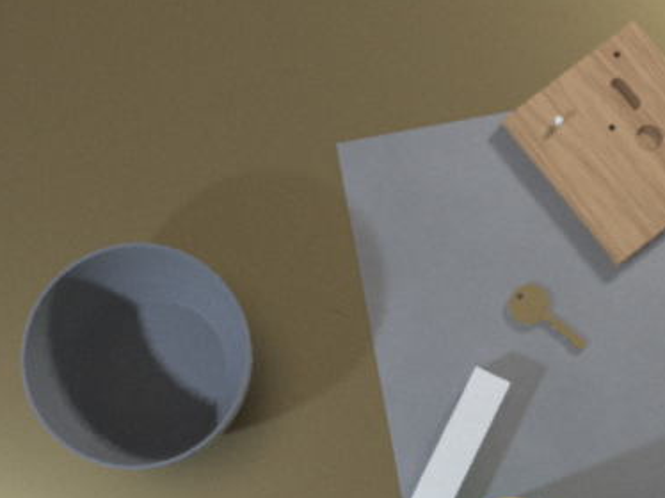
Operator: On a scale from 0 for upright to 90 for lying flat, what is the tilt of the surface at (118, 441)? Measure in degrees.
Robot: Approx. 31 deg.
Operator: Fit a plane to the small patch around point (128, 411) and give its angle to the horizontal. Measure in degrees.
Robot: Approx. 0 deg.
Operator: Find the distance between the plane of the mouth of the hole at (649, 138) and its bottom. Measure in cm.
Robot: Approx. 0.3 centimetres.
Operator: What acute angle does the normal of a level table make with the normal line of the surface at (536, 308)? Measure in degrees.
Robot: Approx. 1 deg.
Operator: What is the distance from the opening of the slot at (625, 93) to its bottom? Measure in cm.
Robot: Approx. 0.4 centimetres.
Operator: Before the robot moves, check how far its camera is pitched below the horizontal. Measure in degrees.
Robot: Approx. 76 deg.
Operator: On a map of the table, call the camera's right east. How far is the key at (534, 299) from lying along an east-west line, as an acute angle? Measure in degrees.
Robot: Approx. 40 deg.
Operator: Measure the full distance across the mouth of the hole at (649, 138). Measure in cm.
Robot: Approx. 1.7 centimetres.
